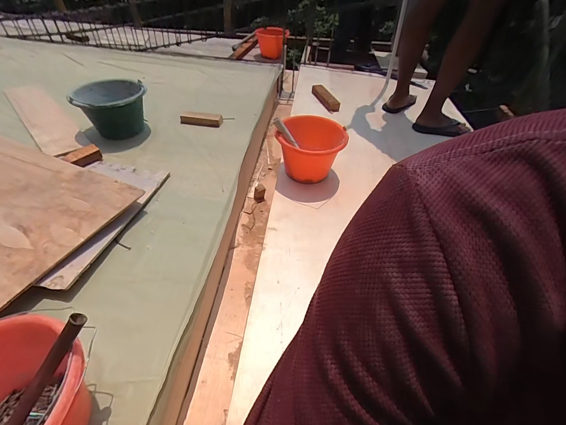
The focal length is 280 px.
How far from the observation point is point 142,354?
0.570 meters

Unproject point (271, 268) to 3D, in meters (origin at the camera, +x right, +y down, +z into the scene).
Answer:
(-0.029, 0.145, 0.743)

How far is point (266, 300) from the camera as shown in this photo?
2.228 ft

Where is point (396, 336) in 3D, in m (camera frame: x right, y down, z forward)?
(0.051, 0.056, 0.128)

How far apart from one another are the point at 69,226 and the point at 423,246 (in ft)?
2.789

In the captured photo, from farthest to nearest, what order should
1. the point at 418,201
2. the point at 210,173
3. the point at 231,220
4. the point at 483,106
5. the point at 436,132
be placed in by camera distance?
the point at 483,106 > the point at 436,132 > the point at 231,220 > the point at 210,173 > the point at 418,201

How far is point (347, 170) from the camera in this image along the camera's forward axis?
3.474ft

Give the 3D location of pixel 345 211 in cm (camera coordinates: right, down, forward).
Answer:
(20.1, -0.4, 92.0)

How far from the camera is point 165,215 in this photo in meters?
0.855

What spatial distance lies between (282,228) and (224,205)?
0.704ft

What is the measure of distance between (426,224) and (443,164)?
0.112 ft

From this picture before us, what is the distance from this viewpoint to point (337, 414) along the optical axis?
0.473 ft

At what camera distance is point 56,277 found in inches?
25.31

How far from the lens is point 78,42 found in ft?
6.593

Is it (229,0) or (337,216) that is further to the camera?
(229,0)

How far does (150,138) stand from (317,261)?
88.2 cm

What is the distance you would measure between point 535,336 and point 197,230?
0.812 meters

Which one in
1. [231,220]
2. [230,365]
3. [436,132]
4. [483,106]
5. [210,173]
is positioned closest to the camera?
[230,365]

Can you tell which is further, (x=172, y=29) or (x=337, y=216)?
(x=172, y=29)

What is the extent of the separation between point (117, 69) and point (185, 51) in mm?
569

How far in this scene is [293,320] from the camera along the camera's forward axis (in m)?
0.646

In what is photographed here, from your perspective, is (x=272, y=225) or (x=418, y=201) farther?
(x=272, y=225)

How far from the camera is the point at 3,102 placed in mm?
1292
